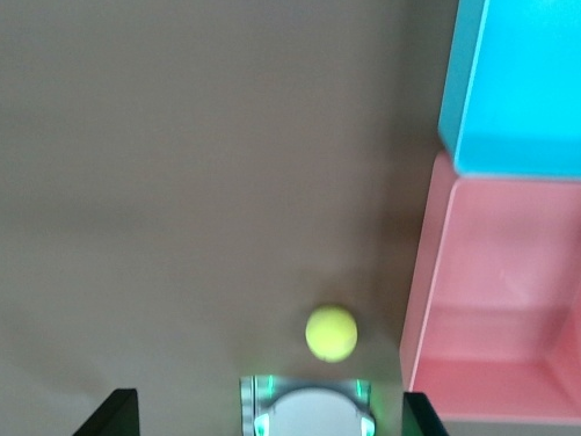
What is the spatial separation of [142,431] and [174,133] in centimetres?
51.5

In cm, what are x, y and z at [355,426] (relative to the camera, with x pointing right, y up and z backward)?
(9.7, -31.0, -65.0)

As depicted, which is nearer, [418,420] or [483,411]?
[418,420]

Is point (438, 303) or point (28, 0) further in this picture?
point (438, 303)

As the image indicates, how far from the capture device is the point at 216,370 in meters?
0.666

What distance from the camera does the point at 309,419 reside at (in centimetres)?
62.7

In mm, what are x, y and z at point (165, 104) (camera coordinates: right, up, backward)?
(-135, 122, -495)

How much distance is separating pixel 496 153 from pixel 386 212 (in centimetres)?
14.2

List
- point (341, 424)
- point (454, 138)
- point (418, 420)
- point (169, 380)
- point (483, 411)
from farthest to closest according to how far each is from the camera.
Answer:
point (169, 380) → point (341, 424) → point (483, 411) → point (454, 138) → point (418, 420)

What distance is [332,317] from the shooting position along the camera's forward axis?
581 millimetres

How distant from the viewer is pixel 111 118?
50.4 centimetres

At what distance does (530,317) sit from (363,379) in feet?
0.832

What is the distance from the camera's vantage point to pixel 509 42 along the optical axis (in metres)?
0.452

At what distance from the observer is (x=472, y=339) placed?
2.032 feet

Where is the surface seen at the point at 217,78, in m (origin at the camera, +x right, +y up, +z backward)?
(-0.076, 0.146, -0.480)

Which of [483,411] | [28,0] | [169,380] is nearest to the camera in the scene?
[28,0]

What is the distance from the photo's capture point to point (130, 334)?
2.101 ft

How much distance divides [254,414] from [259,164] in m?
0.421

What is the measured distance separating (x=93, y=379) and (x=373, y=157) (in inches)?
21.16

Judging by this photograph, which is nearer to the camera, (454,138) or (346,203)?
(454,138)

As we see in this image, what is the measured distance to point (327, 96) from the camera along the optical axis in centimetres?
48.3

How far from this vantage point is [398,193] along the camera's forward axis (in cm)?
52.8
